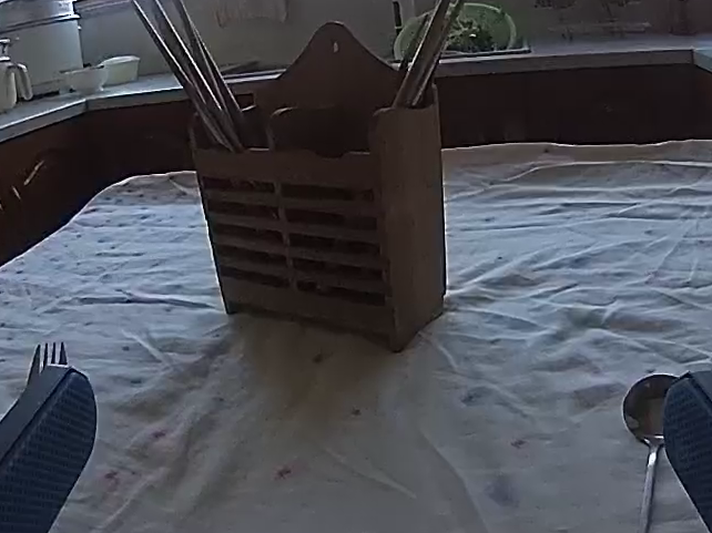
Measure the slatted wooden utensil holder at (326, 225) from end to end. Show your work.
Physical size: about 19.0 cm
Endpoints: (312, 36), (325, 323)
Size in the image = sqrt((325 - 312)^2 + (323 - 36)^2) = 287 px
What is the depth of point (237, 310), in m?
0.469
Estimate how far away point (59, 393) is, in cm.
9.0
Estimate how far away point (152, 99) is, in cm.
159.4
